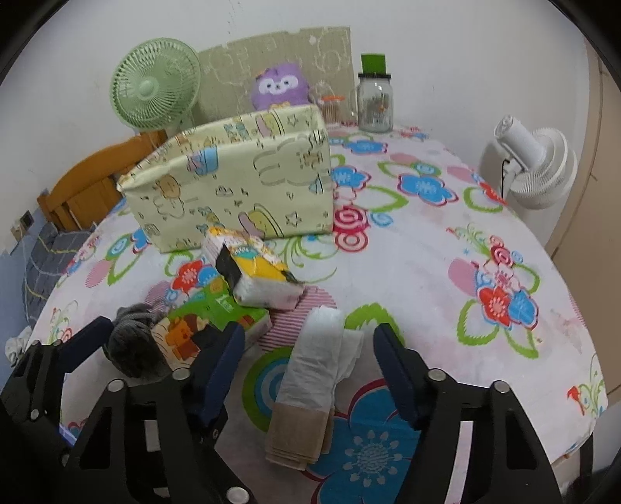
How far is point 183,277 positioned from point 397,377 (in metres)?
0.20

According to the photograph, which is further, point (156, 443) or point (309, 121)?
point (309, 121)

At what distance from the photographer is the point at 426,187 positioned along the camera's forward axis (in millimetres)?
273

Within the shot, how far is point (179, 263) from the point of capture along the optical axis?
22.3cm

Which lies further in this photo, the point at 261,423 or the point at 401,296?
the point at 401,296

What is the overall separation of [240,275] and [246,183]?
0.08 metres

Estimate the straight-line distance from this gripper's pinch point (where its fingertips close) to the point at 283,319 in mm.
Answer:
42

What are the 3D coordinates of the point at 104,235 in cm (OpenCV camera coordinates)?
(-36.3, -5.3, 30.8)

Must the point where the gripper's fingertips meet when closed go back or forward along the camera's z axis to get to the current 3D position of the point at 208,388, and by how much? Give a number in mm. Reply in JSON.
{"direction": "back", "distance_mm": 59}

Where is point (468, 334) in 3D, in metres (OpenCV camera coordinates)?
(0.112, 0.048, 0.135)

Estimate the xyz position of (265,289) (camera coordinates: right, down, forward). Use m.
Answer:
(-0.026, 0.014, 0.139)

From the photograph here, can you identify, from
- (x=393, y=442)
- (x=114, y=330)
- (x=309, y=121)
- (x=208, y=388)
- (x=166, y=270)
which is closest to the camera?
(x=208, y=388)

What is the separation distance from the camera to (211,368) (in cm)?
7.8

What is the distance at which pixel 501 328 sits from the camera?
0.13 m

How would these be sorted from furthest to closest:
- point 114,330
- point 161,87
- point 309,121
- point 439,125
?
point 439,125 > point 161,87 > point 309,121 > point 114,330

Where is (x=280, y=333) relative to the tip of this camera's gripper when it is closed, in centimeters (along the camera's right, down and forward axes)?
(-2.0, 1.0, 2.9)

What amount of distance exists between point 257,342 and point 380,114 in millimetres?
497

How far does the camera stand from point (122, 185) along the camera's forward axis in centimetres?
16.2

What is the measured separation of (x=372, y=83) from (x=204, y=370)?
0.54m

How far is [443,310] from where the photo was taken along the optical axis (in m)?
0.15

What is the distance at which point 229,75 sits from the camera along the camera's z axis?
46.4 centimetres

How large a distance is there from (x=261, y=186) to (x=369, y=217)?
11.4 centimetres

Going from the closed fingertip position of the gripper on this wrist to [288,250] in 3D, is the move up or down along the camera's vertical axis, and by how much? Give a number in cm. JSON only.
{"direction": "up", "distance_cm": 5.0}

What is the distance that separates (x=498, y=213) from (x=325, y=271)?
0.24 meters

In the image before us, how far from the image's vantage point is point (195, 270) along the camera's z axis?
0.21 metres

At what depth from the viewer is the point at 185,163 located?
159 mm

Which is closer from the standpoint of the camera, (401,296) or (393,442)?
(393,442)
